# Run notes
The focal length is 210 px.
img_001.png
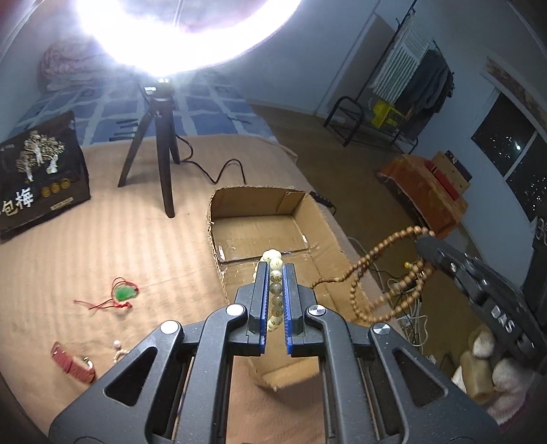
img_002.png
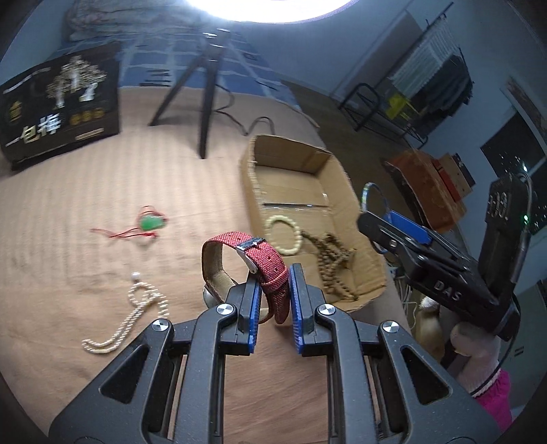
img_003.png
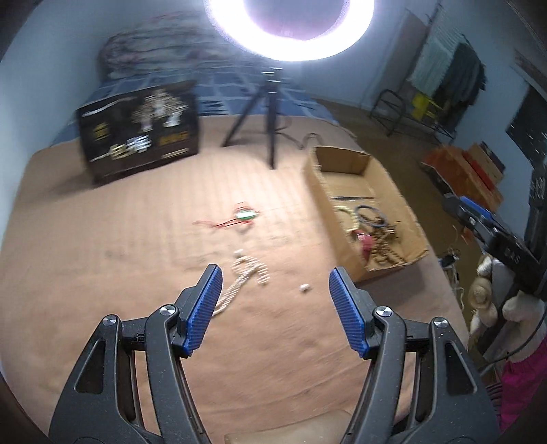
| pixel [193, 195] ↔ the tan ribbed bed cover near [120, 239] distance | 14.6 centimeters |
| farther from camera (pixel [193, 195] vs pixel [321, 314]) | pixel [193, 195] |
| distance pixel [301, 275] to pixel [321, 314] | 6.4 centimeters |
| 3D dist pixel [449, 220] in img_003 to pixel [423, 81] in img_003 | 131.0 centimeters |
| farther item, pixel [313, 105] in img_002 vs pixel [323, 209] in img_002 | pixel [313, 105] in img_002 |
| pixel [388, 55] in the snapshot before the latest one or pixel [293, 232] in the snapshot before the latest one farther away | pixel [388, 55] in the snapshot before the latest one |
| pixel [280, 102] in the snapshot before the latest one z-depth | 54.2 centimeters |
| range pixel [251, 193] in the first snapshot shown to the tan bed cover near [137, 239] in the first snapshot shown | 18.8 centimeters |
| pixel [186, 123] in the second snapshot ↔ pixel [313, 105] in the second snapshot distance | 145.2 centimeters |
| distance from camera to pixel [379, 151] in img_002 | 165.6 centimeters |
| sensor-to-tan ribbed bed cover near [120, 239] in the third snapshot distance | 25.6 centimeters |
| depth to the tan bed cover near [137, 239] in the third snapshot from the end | 25.8 centimeters |
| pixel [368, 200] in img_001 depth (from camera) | 124.3 centimeters |
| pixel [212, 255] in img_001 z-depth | 29.2 centimeters |
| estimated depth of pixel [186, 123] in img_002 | 33.9 centimeters |
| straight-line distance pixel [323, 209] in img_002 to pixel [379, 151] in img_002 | 164.3 centimeters |
